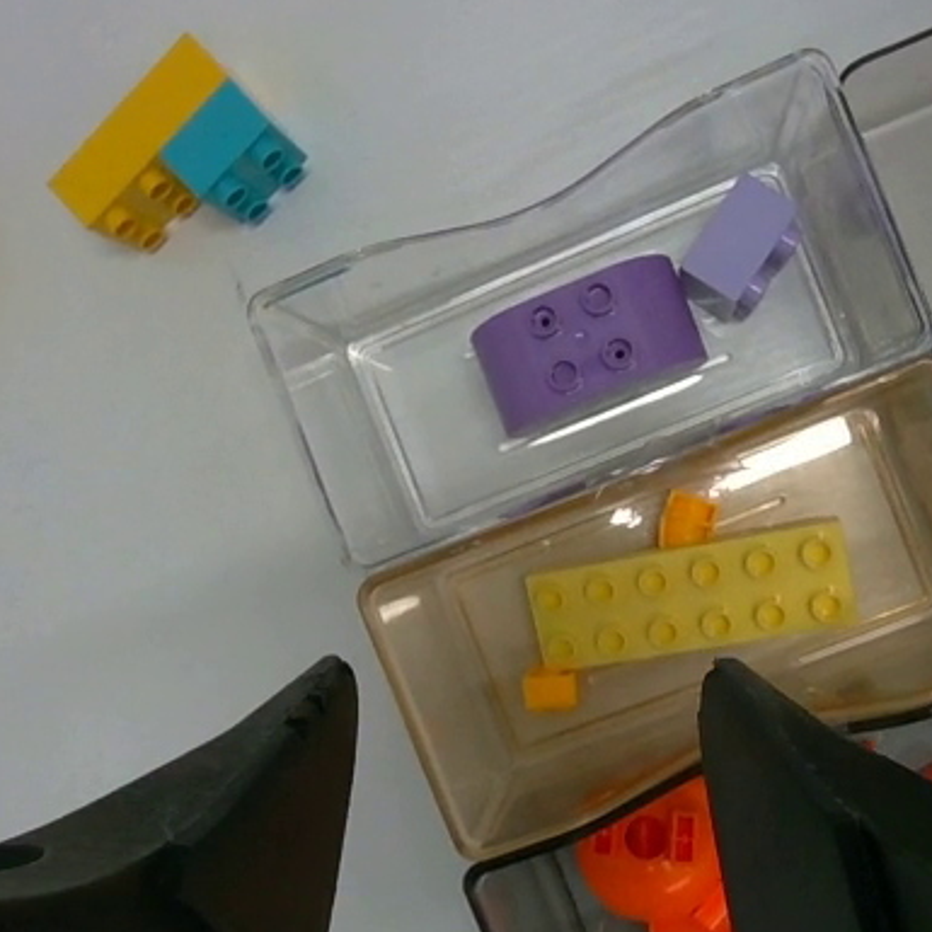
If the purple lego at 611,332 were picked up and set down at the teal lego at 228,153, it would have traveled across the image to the left.
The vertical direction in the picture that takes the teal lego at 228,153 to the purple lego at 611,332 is down.
